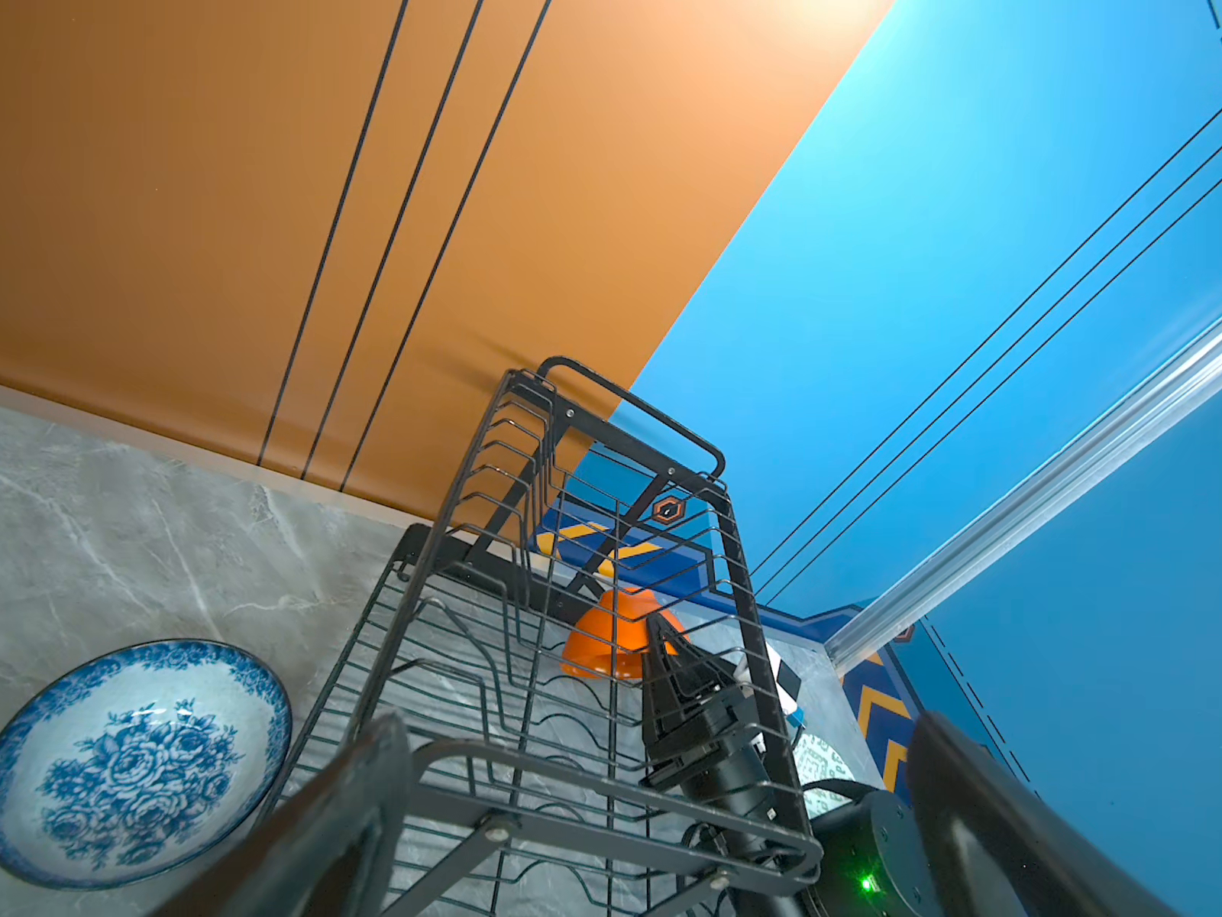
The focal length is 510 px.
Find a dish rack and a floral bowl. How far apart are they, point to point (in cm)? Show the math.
Dish rack: at (541, 826), depth ≈ 17.9 cm
Floral bowl: at (124, 772), depth ≈ 29.3 cm
Gap across the image ≈ 27.0 cm
Depth gap = 29.3 - 17.9 = 11.4 cm
Straight-line distance = √(gap across the image² + depth gap²) = √(27.0² + 11.4²) = 29.3 cm
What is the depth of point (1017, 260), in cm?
52.1
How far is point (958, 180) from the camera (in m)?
0.461
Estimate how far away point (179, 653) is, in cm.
31.1
